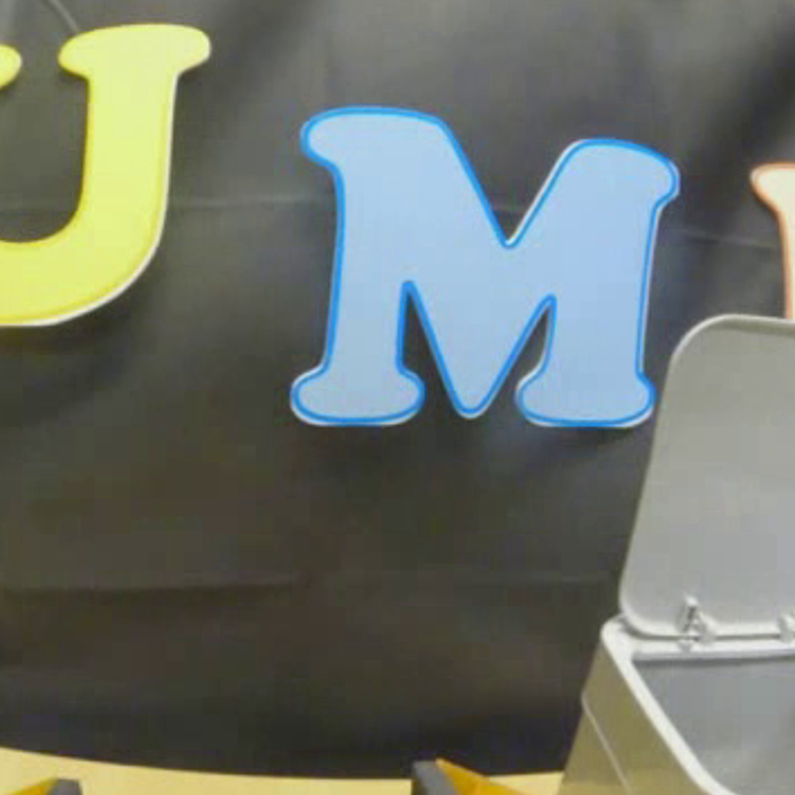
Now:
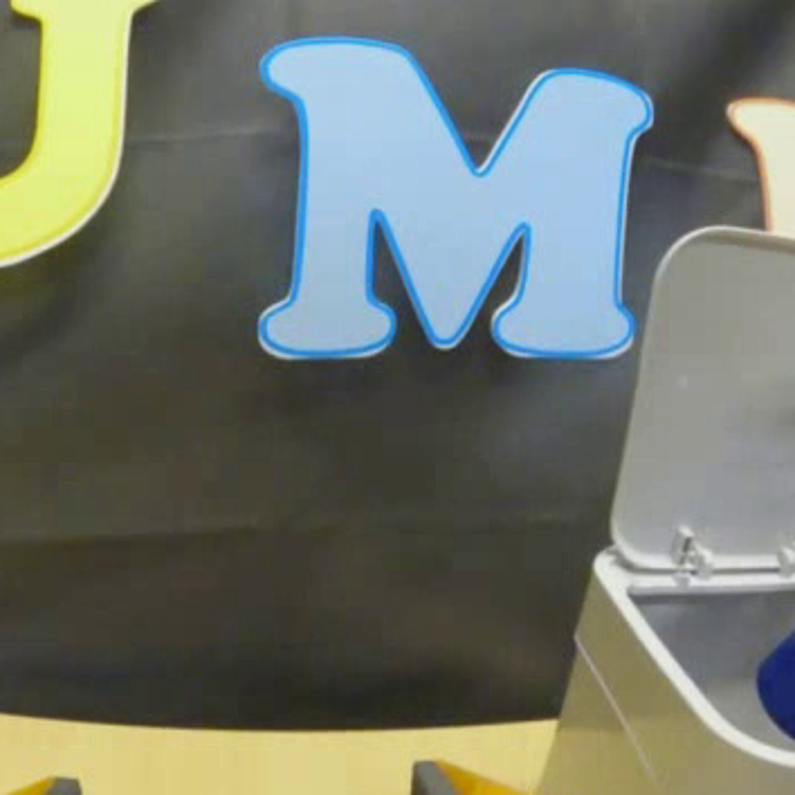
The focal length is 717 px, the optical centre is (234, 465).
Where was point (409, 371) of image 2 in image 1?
[435, 438]
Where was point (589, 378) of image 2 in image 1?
[608, 446]
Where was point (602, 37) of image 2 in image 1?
[632, 102]
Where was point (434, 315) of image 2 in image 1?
[461, 385]
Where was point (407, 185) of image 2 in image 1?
[438, 256]
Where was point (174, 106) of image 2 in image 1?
[216, 171]
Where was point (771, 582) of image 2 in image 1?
[770, 648]
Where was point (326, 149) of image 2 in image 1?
[362, 220]
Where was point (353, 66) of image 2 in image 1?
[390, 136]
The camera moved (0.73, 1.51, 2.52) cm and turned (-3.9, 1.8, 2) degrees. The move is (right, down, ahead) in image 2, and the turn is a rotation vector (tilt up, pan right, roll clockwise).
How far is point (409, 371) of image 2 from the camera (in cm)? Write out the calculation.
Same point in image 1: (435, 438)
Lens distortion: too large to triangulate
Estimated depth ~ 64.4 cm
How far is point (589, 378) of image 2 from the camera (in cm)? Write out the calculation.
Same point in image 1: (608, 446)
Lens distortion: too large to triangulate
Estimated depth ~ 65.5 cm
